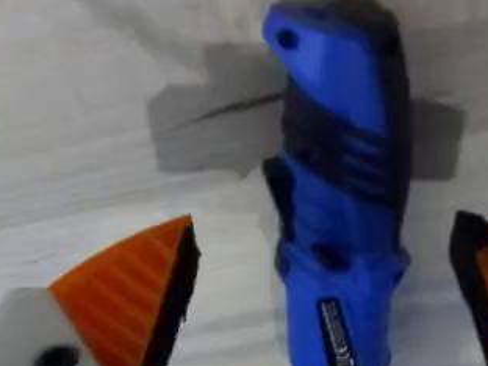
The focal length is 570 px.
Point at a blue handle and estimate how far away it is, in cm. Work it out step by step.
Location: (338, 172)
Opposite edges: (279, 211), (402, 211)
Size in the image = 402 - 279 = 123 px
Actual size ≈ 4.7 cm
Distance from the camera = focal length · actual size / size in the image = 570 · 4.7 / 123 = 21.8 cm
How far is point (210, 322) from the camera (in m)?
0.30
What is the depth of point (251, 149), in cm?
23.6
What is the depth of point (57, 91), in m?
0.22
